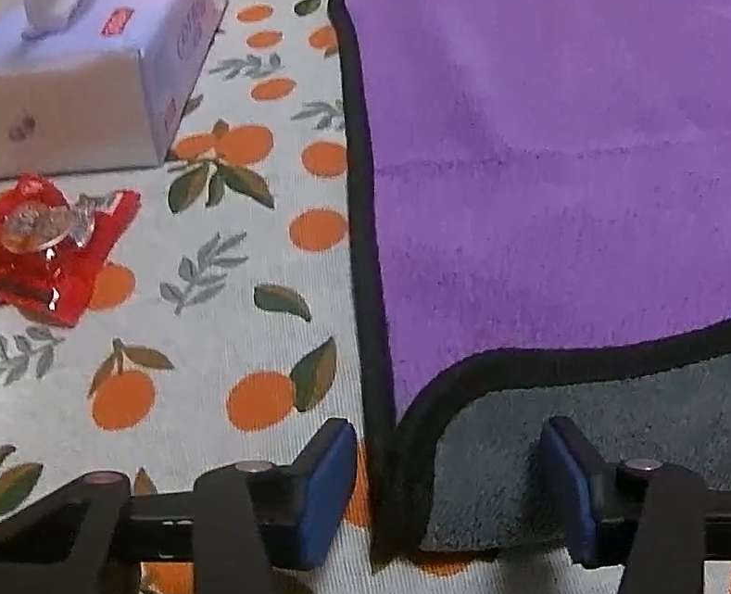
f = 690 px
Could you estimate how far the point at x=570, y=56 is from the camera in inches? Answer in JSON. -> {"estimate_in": 12.1}
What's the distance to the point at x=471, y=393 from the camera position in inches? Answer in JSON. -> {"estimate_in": 6.3}
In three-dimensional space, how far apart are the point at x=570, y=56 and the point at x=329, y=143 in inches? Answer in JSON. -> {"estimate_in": 5.1}
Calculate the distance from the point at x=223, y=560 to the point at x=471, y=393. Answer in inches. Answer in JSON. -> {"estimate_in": 3.7}
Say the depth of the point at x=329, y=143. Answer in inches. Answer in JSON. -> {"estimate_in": 10.8}
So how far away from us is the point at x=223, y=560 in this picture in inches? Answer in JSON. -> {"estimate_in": 3.0}
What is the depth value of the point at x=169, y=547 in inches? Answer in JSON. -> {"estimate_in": 3.7}
